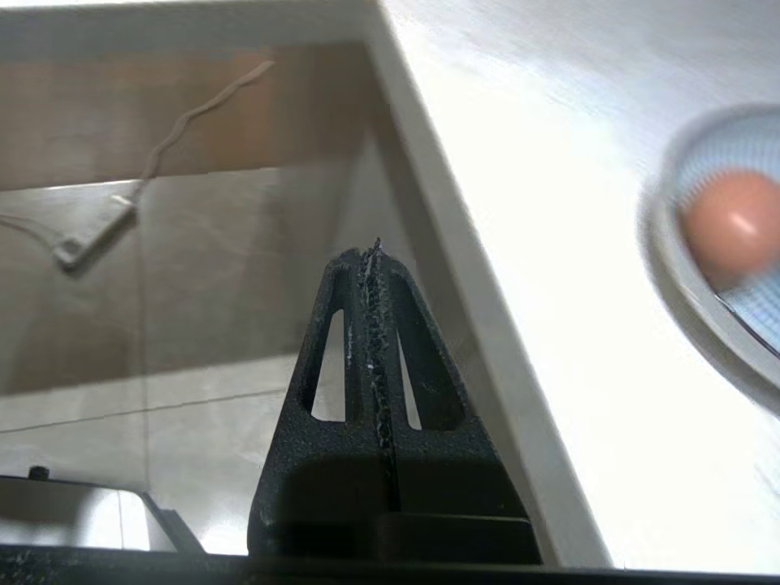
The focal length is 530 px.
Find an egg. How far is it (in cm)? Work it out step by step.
Location: (735, 226)
Endpoints: (712, 178), (763, 271)
Span in pixels = √((763 - 712)² + (271 - 178)²) = 106 px
Physical span ≈ 5.2 cm
Depth = focal length × physical span / span in pixels = 530 × 5.2 / 106 = 26.0 cm
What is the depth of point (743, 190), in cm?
25.9
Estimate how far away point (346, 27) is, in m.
0.372
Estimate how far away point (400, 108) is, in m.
0.341
